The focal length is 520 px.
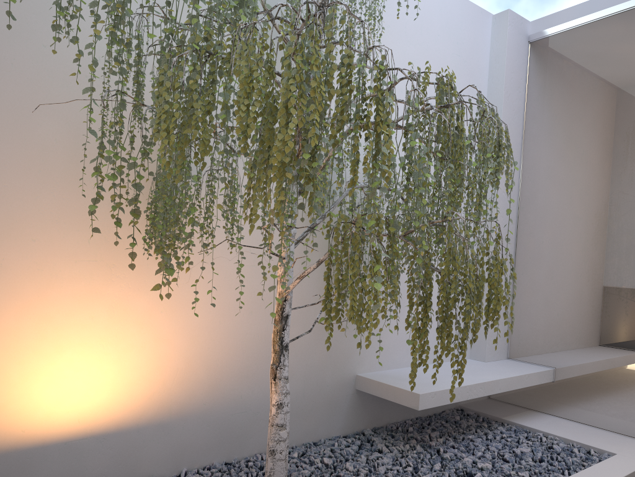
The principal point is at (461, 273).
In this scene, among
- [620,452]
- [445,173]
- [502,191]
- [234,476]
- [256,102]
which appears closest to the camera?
[256,102]

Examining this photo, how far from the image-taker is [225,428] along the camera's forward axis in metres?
3.05

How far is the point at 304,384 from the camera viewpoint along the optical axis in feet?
11.2

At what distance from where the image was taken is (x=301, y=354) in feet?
11.1

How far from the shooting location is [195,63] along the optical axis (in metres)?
1.91

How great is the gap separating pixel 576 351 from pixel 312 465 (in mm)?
2116

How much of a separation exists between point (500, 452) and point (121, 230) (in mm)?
2556

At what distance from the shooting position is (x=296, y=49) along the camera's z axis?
1605 mm

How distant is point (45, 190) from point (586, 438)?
11.5 feet

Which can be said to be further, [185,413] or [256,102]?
[185,413]

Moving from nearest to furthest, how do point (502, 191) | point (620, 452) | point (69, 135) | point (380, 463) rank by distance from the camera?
1. point (69, 135)
2. point (380, 463)
3. point (620, 452)
4. point (502, 191)

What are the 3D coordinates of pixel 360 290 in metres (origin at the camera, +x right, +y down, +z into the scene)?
(-0.41, 0.07, 2.08)

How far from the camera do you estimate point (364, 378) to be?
3615 mm

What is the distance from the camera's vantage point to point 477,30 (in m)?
4.37

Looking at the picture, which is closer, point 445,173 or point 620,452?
point 445,173

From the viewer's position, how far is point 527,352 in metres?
4.46

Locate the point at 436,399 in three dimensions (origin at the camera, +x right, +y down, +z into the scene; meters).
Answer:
(-0.16, 0.80, 3.32)

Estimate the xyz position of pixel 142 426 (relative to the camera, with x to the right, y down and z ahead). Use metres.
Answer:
(-1.68, 0.80, 2.74)

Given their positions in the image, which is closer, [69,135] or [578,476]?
[69,135]

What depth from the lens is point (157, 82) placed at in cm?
185

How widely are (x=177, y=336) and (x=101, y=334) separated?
350mm

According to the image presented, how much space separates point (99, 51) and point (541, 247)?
10.4ft

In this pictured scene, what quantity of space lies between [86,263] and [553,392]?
3.27 m
